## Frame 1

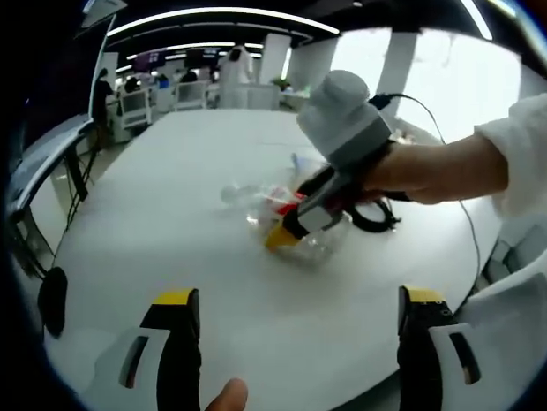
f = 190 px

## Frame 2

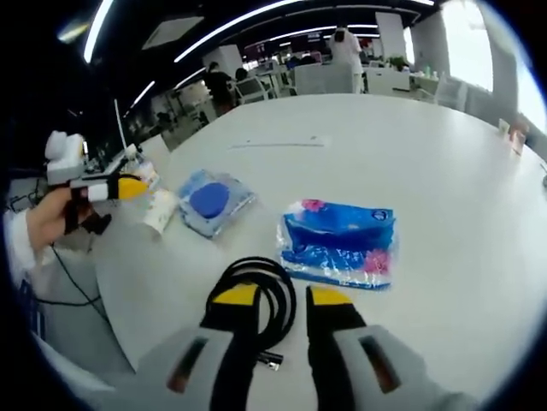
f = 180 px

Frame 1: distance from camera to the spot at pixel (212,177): 352 mm
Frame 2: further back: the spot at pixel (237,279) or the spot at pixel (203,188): The spot at pixel (203,188)
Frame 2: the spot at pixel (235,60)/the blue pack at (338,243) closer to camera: The blue pack at (338,243)
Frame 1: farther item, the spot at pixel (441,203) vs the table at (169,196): The spot at pixel (441,203)
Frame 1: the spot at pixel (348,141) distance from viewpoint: 136 mm
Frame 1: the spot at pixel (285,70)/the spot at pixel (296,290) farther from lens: The spot at pixel (285,70)
